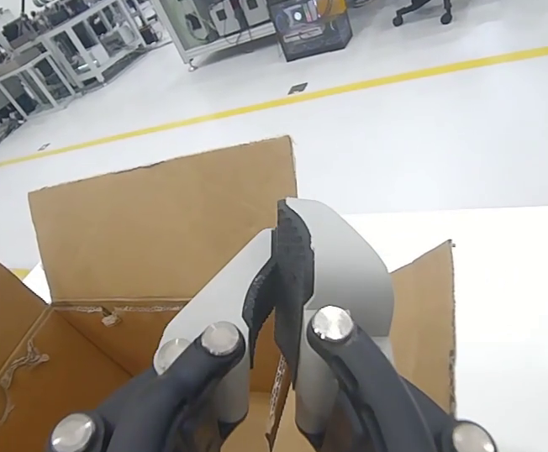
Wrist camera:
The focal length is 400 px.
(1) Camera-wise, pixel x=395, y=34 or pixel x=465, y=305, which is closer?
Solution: pixel x=465, y=305
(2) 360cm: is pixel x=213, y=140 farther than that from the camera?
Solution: no
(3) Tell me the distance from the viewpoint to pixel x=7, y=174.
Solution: 364cm
